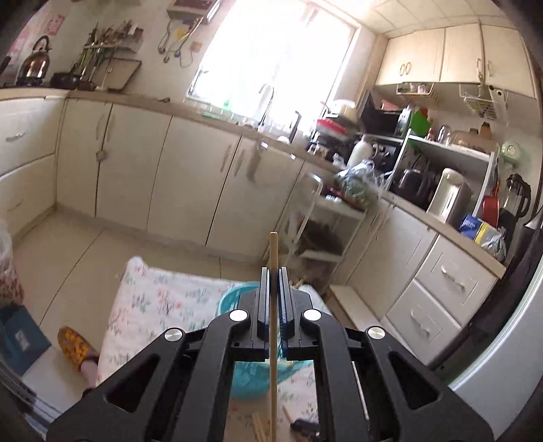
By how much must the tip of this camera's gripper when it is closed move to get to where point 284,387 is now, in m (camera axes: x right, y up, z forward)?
(0.024, -0.246, 0.138)

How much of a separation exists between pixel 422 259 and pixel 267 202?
842mm

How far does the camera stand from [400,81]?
1126 millimetres

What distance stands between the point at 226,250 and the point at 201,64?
1.364 metres

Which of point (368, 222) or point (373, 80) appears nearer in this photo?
point (368, 222)

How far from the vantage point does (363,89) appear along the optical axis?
140.5 centimetres

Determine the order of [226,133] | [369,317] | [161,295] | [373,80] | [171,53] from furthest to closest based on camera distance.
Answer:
1. [373,80]
2. [171,53]
3. [226,133]
4. [369,317]
5. [161,295]

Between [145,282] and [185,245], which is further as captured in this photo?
[185,245]

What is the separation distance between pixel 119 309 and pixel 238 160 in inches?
34.97

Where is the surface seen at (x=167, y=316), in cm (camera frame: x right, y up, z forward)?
(-18.5, -17.2, 31.5)

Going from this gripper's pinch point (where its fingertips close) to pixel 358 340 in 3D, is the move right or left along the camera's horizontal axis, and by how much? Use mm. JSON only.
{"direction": "right", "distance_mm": 37}

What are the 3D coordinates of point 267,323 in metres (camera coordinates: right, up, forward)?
(-0.001, -0.041, 0.076)

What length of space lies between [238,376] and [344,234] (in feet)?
3.717

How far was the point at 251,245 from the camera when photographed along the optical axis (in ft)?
4.147

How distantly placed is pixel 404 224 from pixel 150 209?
1.298 meters

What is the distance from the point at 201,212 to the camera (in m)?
1.098

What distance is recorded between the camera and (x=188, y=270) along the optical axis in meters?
1.061

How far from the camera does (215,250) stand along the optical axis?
4.012 feet

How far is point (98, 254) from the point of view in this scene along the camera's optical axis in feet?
2.647

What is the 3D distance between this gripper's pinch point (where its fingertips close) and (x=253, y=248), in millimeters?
1159

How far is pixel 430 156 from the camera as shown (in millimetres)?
1053

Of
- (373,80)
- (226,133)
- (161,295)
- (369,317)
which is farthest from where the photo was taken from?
(373,80)

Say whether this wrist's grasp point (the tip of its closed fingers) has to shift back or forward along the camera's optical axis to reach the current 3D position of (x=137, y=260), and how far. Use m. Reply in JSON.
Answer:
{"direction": "forward", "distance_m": 0.282}

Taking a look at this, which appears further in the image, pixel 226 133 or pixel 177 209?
pixel 177 209

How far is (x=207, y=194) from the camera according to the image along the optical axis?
1062mm

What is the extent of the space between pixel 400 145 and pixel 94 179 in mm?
1860

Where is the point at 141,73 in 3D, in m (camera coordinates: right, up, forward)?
(-0.952, 1.082, 1.030)
